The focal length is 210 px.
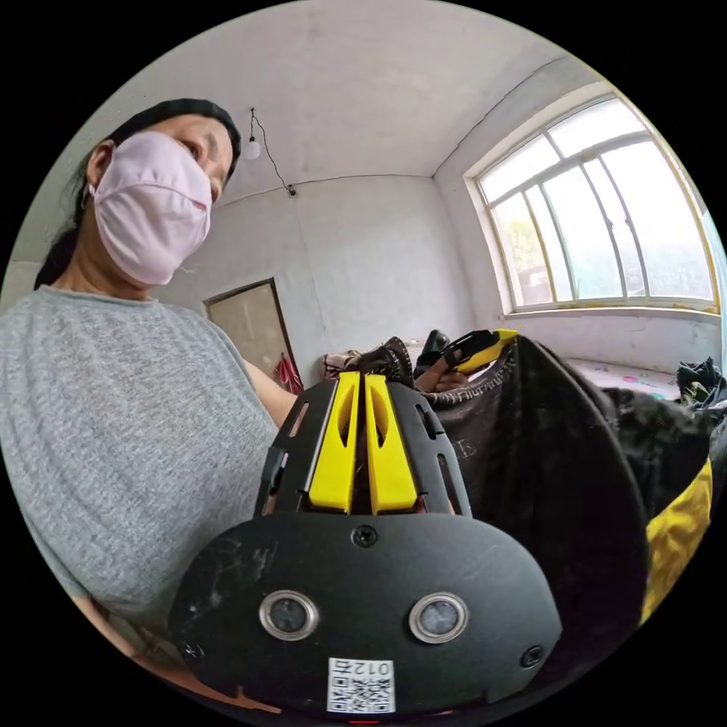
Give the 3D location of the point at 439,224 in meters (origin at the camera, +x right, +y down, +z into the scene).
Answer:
(1.417, -2.610, 3.122)

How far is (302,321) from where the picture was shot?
3.02 m

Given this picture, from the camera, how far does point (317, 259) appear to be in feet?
9.34

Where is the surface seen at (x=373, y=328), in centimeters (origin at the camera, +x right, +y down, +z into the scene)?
(22.0, -68.4, 329.0)

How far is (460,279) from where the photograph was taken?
11.344 ft

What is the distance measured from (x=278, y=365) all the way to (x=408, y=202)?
135.72 inches

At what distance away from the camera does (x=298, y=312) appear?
2.98 meters

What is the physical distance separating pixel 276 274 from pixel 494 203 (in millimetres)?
3567

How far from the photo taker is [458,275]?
3.43 m

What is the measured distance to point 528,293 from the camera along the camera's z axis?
103.75 inches

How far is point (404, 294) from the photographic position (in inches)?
129.11

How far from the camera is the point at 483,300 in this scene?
329.8cm

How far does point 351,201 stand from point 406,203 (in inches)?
37.50

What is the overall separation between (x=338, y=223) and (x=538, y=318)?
329.1 cm

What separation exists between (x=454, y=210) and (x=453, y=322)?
6.760 ft

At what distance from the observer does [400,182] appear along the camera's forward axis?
2787 millimetres

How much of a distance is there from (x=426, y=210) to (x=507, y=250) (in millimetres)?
1534

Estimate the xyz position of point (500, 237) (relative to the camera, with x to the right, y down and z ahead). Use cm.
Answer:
(228.7, -217.5, 261.6)
